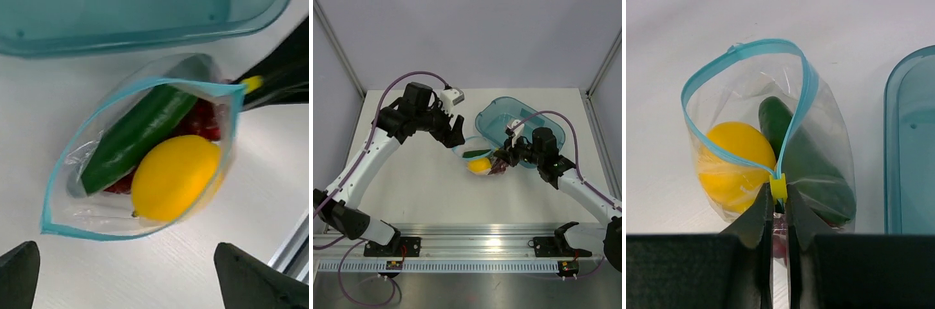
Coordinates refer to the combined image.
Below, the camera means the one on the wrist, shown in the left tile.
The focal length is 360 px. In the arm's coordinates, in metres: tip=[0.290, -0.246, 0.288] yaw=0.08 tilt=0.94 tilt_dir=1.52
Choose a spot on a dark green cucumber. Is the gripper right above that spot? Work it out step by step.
Dark green cucumber: pixel (137, 136)
Spot straight below the gripper: (90, 236)
Error right in the image ≈ 0.029 m
Error up in the image ≈ 0.087 m
Image right, in the arm's axes = (cos(yaw), sin(yaw)) = (cos(0.08), sin(0.08)) = (0.997, 0.080)
Image up, in the arm's axes = (-sin(yaw), cos(yaw)) = (-0.080, 0.997)
Move = error right × image right + error up × image up = 0.029 × (0.997, 0.080) + 0.087 × (-0.080, 0.997) = (0.022, 0.089) m
Target = tip + move = (0.290, -0.246) + (0.022, 0.089) = (0.312, -0.157) m
Distance to move = √(0.022² + 0.089²) = 0.092 m
Lined up (within 0.02 m)? 0.092 ≥ 0.02, so no
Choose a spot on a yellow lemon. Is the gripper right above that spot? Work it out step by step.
Yellow lemon: pixel (175, 177)
Spot straight below the gripper: (90, 236)
Error right in the image ≈ 0.058 m
Error up in the image ≈ 0.052 m
Image right, in the arm's axes = (cos(yaw), sin(yaw)) = (cos(0.08), sin(0.08)) = (0.997, 0.080)
Image up, in the arm's axes = (-sin(yaw), cos(yaw)) = (-0.080, 0.997)
Move = error right × image right + error up × image up = 0.058 × (0.997, 0.080) + 0.052 × (-0.080, 0.997) = (0.054, 0.056) m
Target = tip + move = (0.290, -0.246) + (0.054, 0.056) = (0.344, -0.190) m
Distance to move = √(0.054² + 0.056²) = 0.078 m
Lined up (within 0.02 m)? 0.078 ≥ 0.02, so no
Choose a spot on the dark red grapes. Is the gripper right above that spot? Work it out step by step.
Dark red grapes: pixel (206, 125)
Spot straight below the gripper: (90, 236)
Error right in the image ≈ 0.087 m
Error up in the image ≈ 0.097 m
Image right, in the arm's axes = (cos(yaw), sin(yaw)) = (cos(0.08), sin(0.08)) = (0.997, 0.080)
Image up, in the arm's axes = (-sin(yaw), cos(yaw)) = (-0.080, 0.997)
Move = error right × image right + error up × image up = 0.087 × (0.997, 0.080) + 0.097 × (-0.080, 0.997) = (0.079, 0.104) m
Target = tip + move = (0.290, -0.246) + (0.079, 0.104) = (0.369, -0.142) m
Distance to move = √(0.079² + 0.104²) = 0.131 m
Lined up (within 0.02 m)? 0.131 ≥ 0.02, so no
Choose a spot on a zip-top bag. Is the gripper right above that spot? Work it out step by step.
Zip-top bag: pixel (115, 207)
Spot straight below the gripper: (90, 236)
Error right in the image ≈ 0.023 m
Error up in the image ≈ 0.032 m
Image right, in the arm's axes = (cos(yaw), sin(yaw)) = (cos(0.08), sin(0.08)) = (0.997, 0.080)
Image up, in the arm's axes = (-sin(yaw), cos(yaw)) = (-0.080, 0.997)
Move = error right × image right + error up × image up = 0.023 × (0.997, 0.080) + 0.032 × (-0.080, 0.997) = (0.020, 0.034) m
Target = tip + move = (0.290, -0.246) + (0.020, 0.034) = (0.310, -0.212) m
Distance to move = √(0.020² + 0.034²) = 0.039 m
Lined up (within 0.02 m)? 0.039 ≥ 0.02, so no
